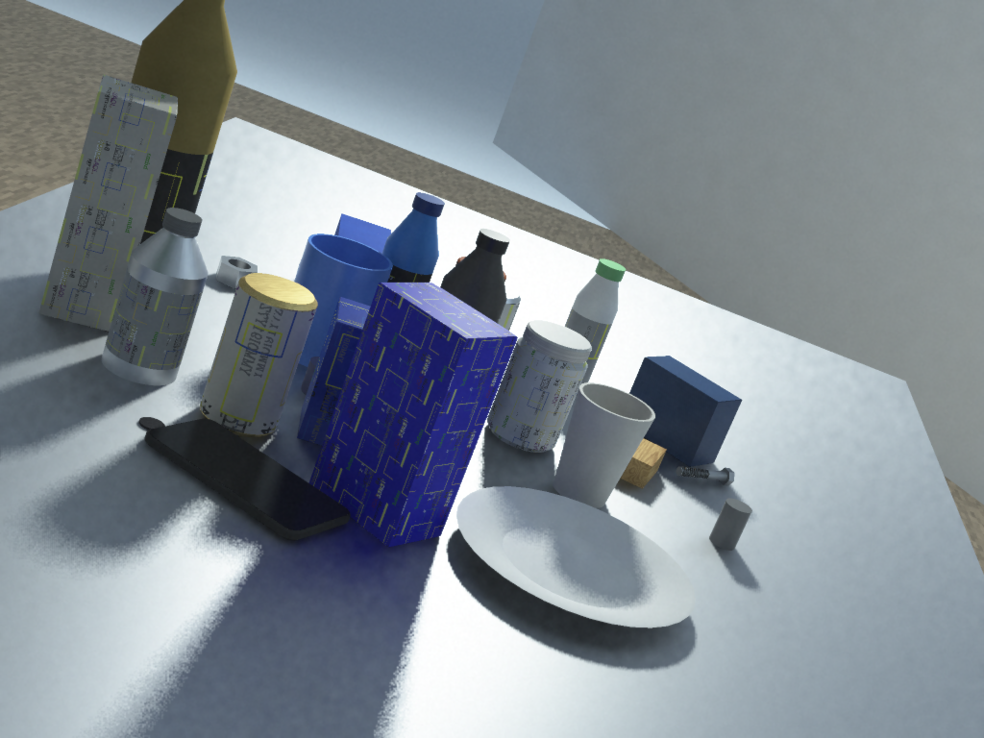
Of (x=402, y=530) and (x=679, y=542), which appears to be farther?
(x=679, y=542)

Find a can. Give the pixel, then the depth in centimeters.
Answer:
(258, 354), 116.8 centimeters

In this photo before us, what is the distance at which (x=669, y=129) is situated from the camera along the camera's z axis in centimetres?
560.9

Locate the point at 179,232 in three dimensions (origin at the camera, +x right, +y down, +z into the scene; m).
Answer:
(-0.255, -0.111, 1.194)

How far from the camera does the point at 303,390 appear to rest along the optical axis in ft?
4.348

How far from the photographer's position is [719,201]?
5.328m

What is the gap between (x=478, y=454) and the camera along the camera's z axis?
1.338m

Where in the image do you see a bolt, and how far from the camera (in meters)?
[719, 476], 1.480 meters

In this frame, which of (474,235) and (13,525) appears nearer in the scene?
(13,525)

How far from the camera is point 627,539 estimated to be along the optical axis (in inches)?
49.16

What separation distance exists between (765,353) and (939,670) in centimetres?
81.4

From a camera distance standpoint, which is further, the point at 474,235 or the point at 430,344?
the point at 474,235

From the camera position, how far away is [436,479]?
3.651 feet

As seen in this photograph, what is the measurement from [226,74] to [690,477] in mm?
593

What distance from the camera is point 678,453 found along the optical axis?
59.41 inches

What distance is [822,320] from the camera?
15.893 feet

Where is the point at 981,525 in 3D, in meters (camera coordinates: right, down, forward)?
(1.356, 0.433, 4.062)

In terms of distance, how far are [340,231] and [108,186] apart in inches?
14.38

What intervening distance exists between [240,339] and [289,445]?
10.3 centimetres
